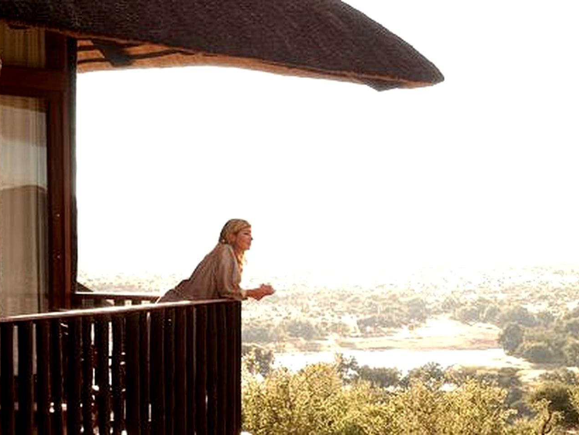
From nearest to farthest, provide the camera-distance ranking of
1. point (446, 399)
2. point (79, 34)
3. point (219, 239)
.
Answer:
1. point (79, 34)
2. point (219, 239)
3. point (446, 399)

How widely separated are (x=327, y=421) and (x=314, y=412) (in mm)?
759

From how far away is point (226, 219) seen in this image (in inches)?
365

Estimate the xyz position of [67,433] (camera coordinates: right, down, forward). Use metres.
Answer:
(-1.27, 1.23, 7.11)

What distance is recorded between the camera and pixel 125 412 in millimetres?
7746

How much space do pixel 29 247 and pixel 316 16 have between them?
2.83 metres

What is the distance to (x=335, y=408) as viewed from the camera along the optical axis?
65511mm

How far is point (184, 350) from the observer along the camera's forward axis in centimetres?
817

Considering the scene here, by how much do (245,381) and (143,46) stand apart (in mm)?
56097

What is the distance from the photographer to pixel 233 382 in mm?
8881

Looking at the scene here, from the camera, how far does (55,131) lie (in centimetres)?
973

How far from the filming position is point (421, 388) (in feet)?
215

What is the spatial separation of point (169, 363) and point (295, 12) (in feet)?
9.58

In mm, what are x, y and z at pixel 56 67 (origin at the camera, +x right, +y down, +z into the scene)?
(-1825, -1170, 9735)

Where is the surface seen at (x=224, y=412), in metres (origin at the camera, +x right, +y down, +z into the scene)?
(-0.46, 1.37, 8.76)

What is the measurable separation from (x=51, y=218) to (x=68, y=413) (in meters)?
3.00

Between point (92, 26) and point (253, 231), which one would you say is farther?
point (253, 231)

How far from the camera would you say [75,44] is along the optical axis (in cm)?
1010

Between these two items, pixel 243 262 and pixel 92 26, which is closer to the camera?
pixel 92 26

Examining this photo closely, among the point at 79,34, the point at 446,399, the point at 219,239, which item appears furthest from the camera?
the point at 446,399

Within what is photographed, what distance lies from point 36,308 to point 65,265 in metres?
0.43

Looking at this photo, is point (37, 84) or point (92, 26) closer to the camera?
point (92, 26)

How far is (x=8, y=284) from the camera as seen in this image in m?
9.33
